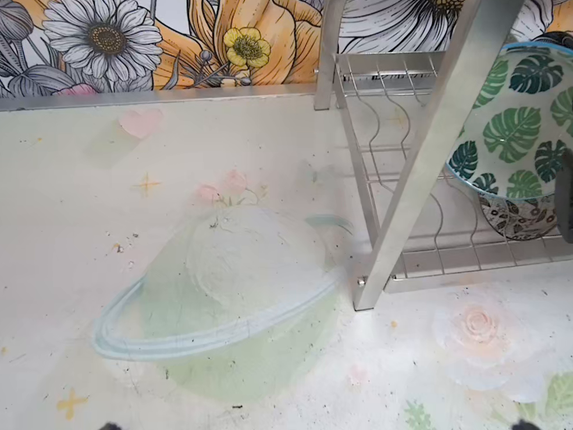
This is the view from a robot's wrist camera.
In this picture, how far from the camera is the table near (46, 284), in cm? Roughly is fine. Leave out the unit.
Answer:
40
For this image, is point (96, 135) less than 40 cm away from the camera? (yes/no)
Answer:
no
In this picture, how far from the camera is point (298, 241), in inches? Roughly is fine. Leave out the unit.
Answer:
17
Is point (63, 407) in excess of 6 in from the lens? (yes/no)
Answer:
yes
